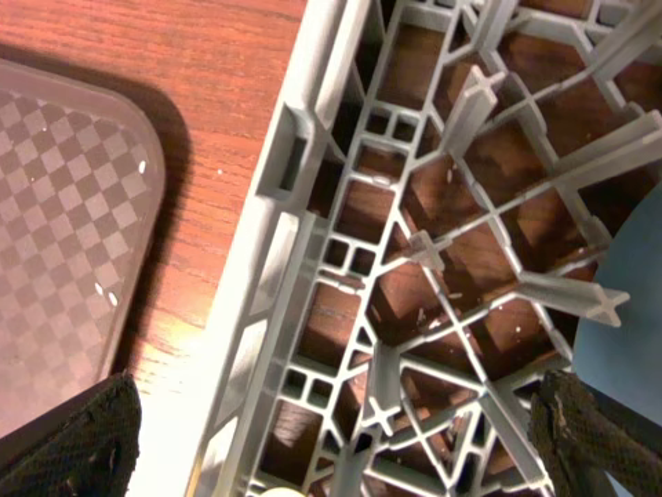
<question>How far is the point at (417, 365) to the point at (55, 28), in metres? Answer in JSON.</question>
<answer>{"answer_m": 0.274}</answer>
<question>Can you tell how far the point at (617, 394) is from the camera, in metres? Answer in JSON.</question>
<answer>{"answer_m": 0.138}</answer>
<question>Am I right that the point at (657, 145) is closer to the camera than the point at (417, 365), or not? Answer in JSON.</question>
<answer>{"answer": true}</answer>
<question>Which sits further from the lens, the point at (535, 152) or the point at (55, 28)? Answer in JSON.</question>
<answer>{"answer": "point at (55, 28)"}</answer>
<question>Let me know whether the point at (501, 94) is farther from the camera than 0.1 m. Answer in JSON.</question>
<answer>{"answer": true}</answer>
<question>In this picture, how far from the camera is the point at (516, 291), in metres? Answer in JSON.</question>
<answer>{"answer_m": 0.199}</answer>
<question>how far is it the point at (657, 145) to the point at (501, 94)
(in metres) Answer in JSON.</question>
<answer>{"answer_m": 0.093}</answer>
